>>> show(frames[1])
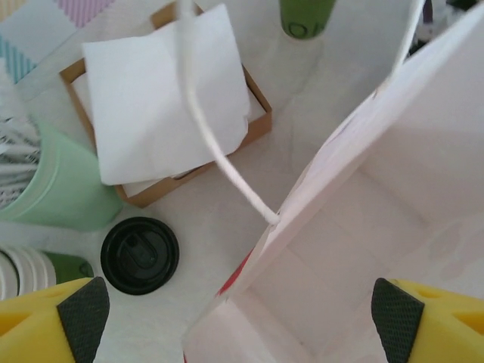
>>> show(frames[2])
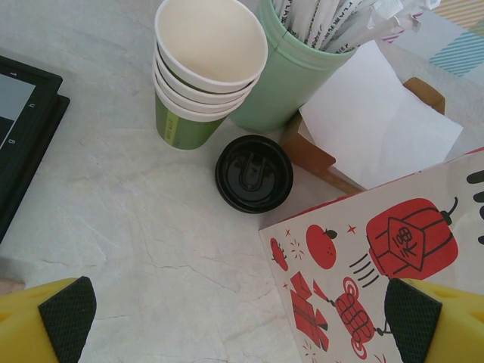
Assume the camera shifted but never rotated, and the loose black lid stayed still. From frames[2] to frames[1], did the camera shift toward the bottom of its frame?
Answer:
No
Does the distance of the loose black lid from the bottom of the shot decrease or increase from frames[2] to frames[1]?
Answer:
Decrease
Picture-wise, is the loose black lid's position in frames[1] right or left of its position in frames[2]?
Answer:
Left
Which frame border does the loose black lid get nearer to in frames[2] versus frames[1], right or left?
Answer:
Right
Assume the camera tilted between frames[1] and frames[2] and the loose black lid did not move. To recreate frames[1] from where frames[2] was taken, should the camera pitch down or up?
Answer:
Up
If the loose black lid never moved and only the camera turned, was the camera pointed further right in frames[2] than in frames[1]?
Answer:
No
